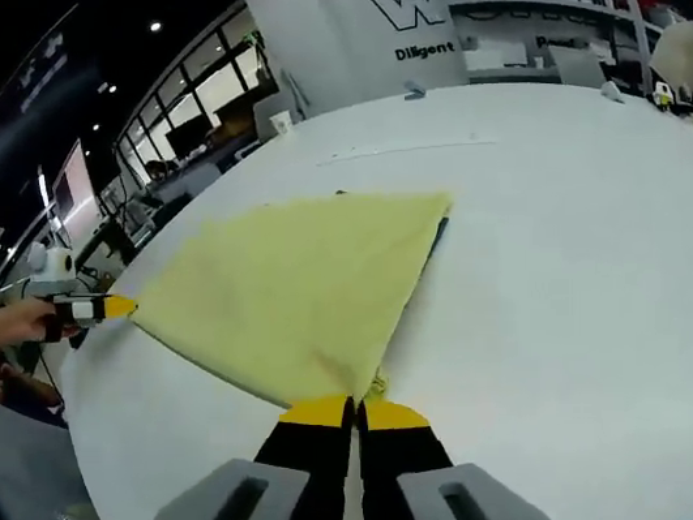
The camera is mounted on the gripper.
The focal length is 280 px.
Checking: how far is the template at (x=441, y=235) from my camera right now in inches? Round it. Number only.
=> 8
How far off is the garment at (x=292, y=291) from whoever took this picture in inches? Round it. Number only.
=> 8
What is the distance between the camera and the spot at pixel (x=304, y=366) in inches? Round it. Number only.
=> 6
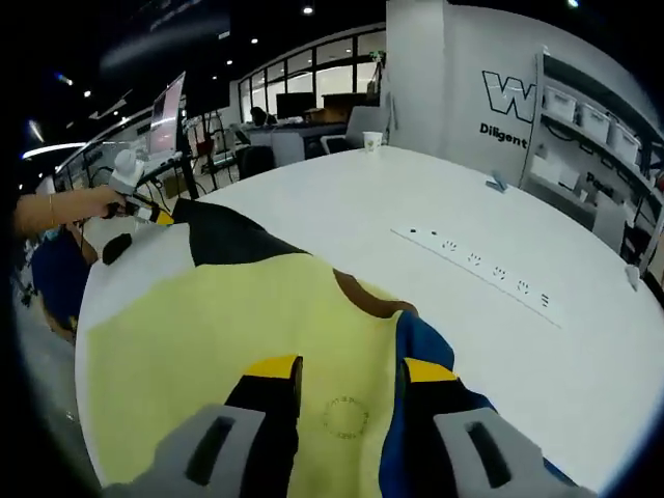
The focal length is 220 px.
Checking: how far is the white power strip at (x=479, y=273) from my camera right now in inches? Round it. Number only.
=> 10
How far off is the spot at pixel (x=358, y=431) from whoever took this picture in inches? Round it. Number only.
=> 5
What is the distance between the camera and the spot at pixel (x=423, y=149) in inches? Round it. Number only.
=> 81
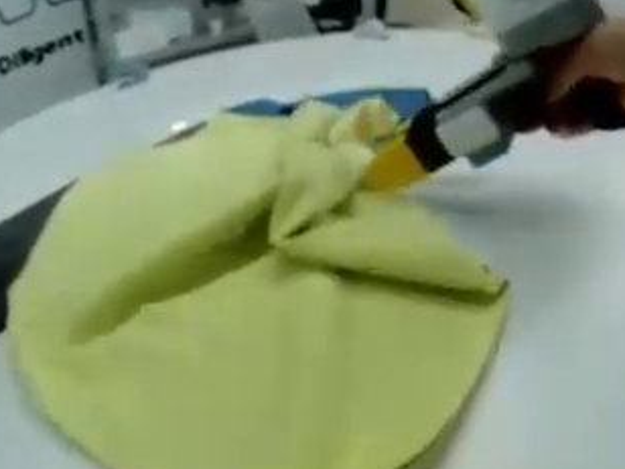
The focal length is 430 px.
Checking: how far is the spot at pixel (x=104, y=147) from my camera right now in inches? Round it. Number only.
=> 18
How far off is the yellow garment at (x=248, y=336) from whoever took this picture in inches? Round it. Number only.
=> 7
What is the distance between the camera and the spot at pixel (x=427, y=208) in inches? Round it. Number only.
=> 10
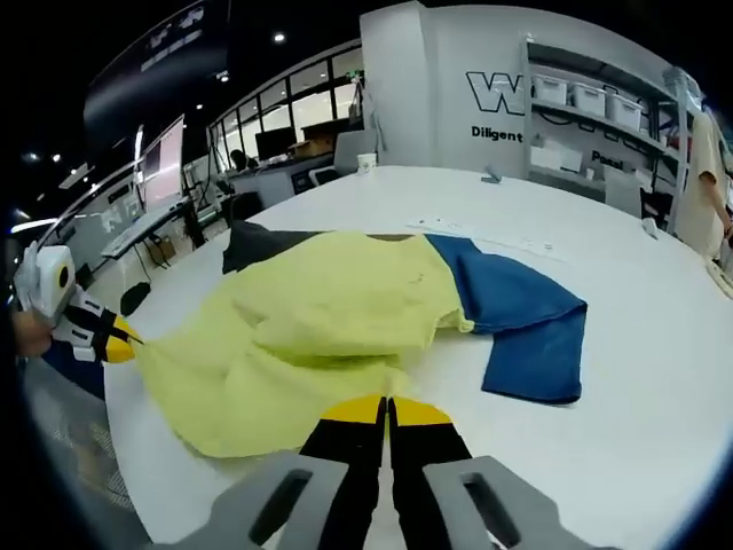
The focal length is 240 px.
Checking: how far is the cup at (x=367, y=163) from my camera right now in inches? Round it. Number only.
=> 33
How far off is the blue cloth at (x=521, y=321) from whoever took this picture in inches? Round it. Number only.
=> 8
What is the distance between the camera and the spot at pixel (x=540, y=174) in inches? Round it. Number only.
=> 57
